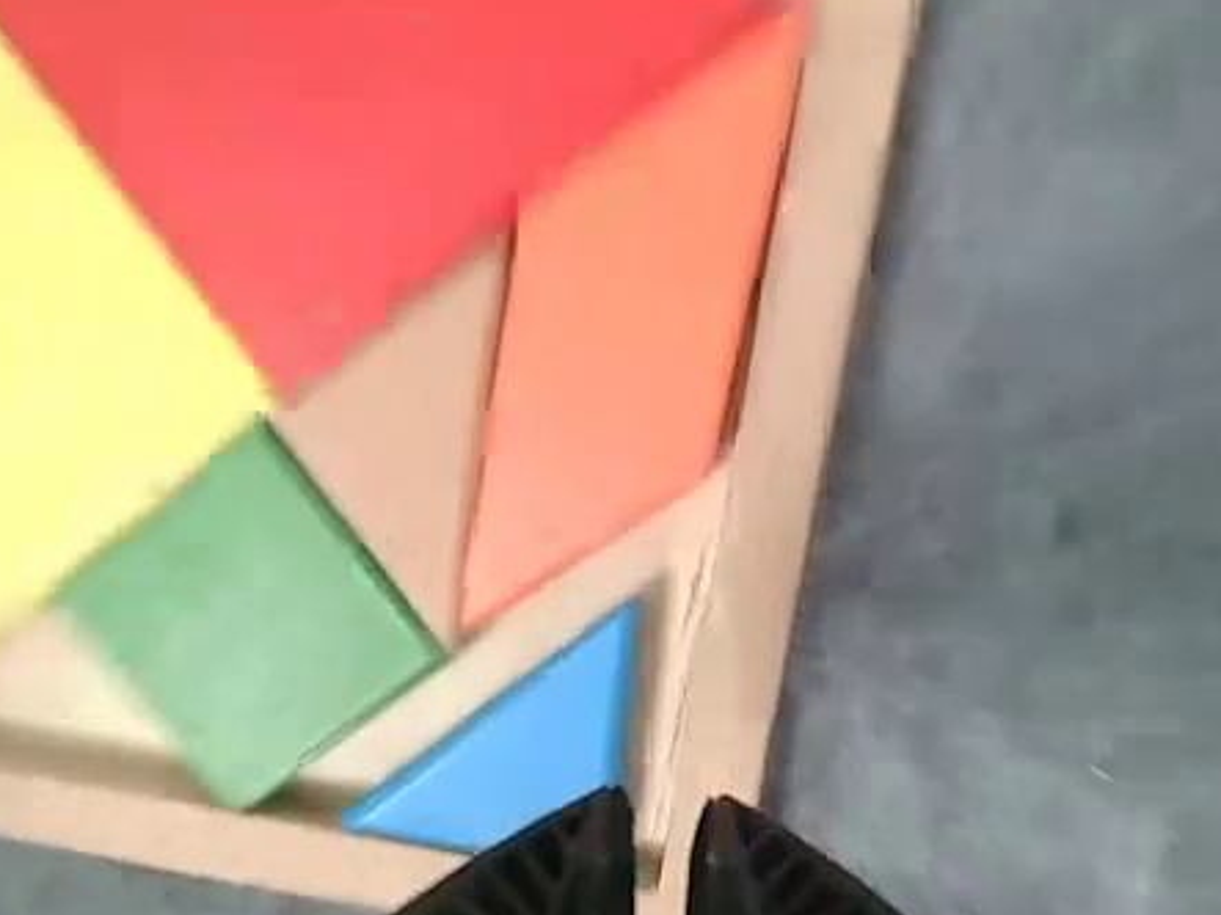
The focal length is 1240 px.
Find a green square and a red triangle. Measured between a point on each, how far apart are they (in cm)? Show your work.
Green square: at (241, 618), depth: about 15.3 cm
Red triangle: at (340, 111), depth: about 13.7 cm
Difference in the image plane: about 5.8 cm
Depth difference = 15.3 - 13.7 = 1.6 cm
Total distance = sqrt(difference in the image plane^2 + depth difference^2) = sqrt(5.8^2 + 1.6^2) = 6.0 cm
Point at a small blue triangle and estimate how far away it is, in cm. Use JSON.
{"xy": [533, 756], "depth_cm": 15.4}
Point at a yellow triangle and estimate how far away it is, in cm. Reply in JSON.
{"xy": [6, 384], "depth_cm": 15.0}
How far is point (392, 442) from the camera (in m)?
0.146
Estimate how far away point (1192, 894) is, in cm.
15.8
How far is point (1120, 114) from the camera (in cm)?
13.2
